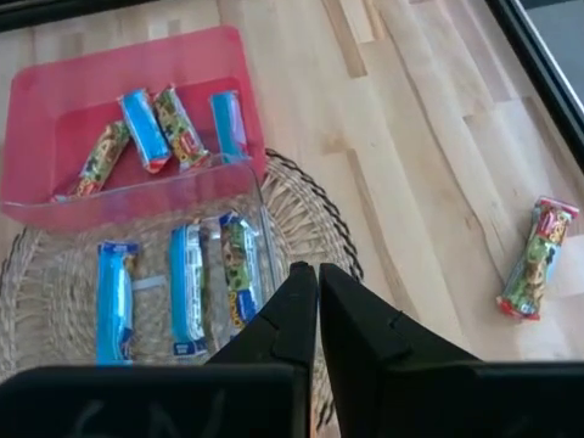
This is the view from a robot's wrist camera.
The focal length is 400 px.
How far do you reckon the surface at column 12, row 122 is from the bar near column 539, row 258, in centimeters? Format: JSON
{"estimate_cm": 53.3}
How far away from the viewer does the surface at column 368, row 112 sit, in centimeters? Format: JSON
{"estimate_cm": 46.5}
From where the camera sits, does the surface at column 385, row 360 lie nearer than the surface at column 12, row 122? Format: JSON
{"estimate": true}
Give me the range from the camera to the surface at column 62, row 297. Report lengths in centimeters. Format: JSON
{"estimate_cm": 39.5}
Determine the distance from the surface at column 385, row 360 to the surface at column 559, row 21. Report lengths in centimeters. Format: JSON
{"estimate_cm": 200.3}
